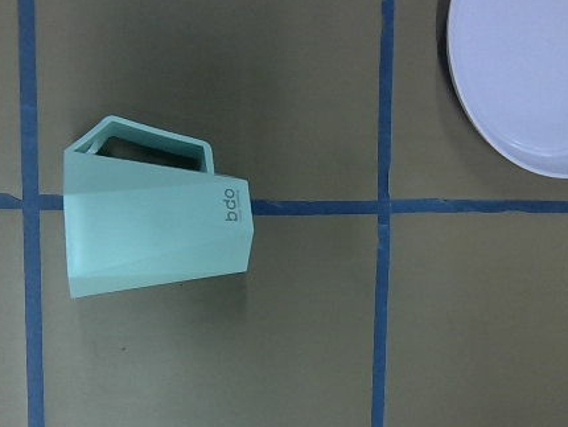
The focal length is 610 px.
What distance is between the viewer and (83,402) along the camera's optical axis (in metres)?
0.41

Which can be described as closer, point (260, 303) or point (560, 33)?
point (260, 303)

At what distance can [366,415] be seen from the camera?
1.503 feet

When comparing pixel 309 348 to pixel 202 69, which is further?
pixel 309 348

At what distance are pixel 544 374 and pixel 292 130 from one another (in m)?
0.29

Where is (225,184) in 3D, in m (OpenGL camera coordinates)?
(-0.035, 0.017, -0.368)

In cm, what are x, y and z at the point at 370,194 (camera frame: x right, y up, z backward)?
(6.3, 1.3, -45.0)

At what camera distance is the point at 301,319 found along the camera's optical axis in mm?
442

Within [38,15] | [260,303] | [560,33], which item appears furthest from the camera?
[560,33]

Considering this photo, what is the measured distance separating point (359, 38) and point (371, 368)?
0.24 metres

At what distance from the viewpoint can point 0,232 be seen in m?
0.39

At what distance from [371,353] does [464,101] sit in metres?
0.20

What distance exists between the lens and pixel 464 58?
0.45 metres

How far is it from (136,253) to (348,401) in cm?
20.9

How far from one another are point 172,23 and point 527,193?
294mm

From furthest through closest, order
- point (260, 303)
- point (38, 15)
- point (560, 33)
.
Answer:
point (560, 33) > point (260, 303) > point (38, 15)

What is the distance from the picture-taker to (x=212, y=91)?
0.42m

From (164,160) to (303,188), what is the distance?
0.323 ft

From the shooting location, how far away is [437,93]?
0.46 metres

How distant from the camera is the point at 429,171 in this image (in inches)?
18.12

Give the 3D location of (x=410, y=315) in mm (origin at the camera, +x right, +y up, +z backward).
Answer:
(96, -78, -463)

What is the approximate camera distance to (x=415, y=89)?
0.45 m

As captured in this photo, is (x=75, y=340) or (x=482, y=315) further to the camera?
(x=482, y=315)
